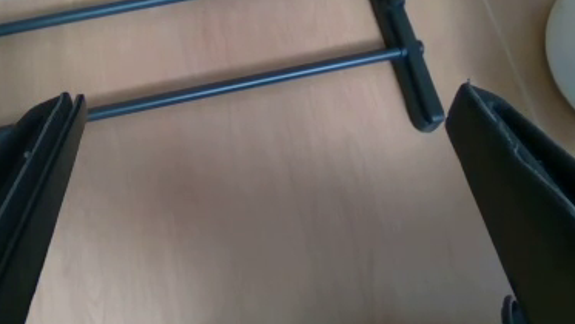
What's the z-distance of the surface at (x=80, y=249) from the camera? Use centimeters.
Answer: 66.9 centimetres
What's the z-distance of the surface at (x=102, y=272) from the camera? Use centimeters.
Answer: 66.6 centimetres
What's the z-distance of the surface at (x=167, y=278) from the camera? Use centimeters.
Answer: 67.5 centimetres
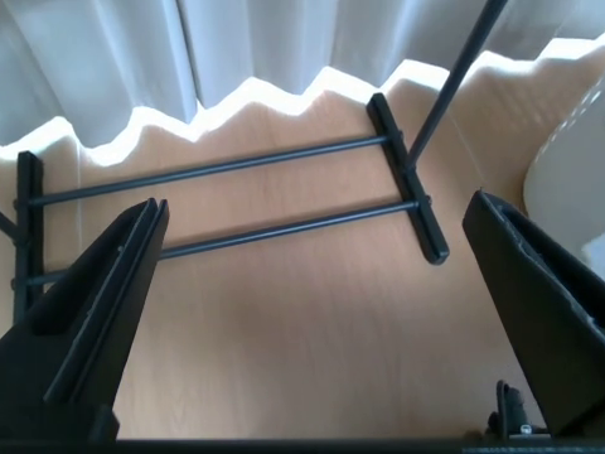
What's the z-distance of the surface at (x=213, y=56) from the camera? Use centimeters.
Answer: 78.4 centimetres
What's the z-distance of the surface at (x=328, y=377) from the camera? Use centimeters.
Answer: 70.4 centimetres
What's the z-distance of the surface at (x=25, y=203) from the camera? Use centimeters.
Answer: 77.3 centimetres
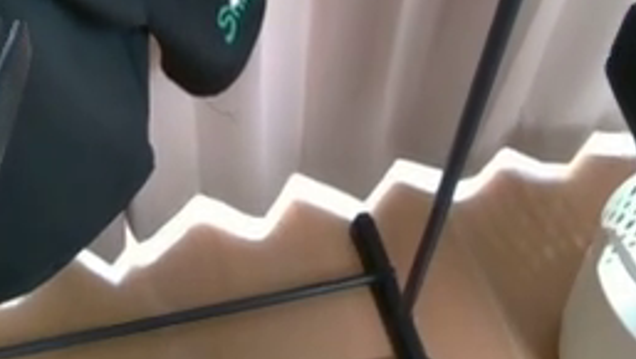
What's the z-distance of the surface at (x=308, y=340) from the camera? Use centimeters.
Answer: 133.8 centimetres
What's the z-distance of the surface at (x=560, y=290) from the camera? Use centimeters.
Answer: 145.0 centimetres
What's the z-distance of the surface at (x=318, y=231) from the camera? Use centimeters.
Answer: 146.4 centimetres
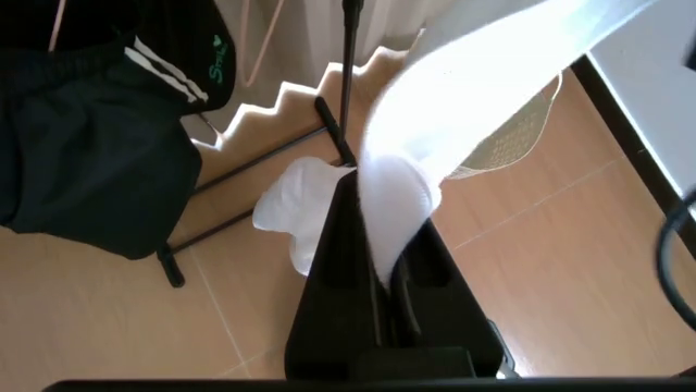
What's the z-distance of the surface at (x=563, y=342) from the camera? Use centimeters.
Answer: 129.0 centimetres
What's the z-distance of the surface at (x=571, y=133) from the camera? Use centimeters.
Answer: 143.8 centimetres
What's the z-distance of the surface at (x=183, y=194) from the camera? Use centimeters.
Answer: 67.4 centimetres
